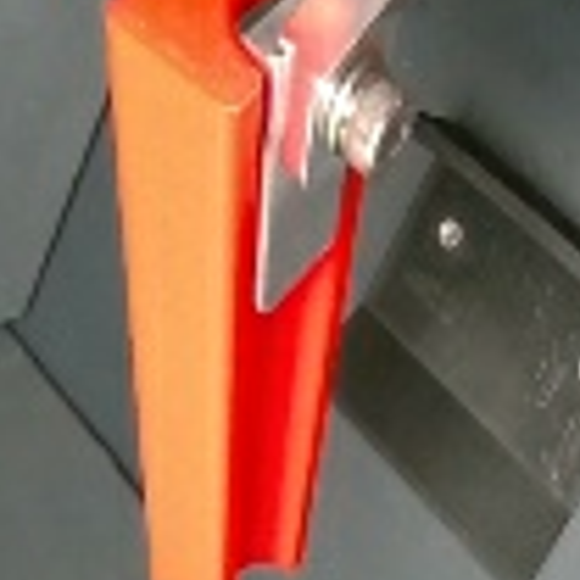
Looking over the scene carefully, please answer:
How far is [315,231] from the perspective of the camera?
13.7cm

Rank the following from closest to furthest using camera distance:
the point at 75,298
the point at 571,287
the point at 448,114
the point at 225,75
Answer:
the point at 225,75
the point at 571,287
the point at 448,114
the point at 75,298

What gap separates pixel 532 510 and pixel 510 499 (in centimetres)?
1.0

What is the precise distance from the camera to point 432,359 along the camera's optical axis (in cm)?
41.8

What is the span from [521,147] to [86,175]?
0.245 metres

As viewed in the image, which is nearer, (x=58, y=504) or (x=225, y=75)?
(x=225, y=75)

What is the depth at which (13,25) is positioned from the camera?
0.464 metres

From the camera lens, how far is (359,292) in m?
0.440

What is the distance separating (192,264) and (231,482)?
4.9cm

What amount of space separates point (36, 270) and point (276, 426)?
0.369 meters

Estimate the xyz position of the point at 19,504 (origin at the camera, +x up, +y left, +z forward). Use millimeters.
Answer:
(-94, 157, 488)

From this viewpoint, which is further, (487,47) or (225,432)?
(487,47)

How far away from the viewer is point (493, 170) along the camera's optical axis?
36.5cm

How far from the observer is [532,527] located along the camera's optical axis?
391 millimetres

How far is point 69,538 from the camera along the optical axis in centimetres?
48.2

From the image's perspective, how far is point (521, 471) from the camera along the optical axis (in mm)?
402

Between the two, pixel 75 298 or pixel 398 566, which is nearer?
pixel 398 566

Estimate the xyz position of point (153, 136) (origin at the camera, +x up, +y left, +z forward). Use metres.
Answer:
(0.016, 0.020, 0.125)

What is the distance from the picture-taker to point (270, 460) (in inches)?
7.52

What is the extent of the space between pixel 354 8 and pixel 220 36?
1.8 cm

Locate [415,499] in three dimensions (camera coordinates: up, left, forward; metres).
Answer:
(-0.077, -0.061, 0.433)

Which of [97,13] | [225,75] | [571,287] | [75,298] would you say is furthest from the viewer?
[75,298]

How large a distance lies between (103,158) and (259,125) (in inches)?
15.79
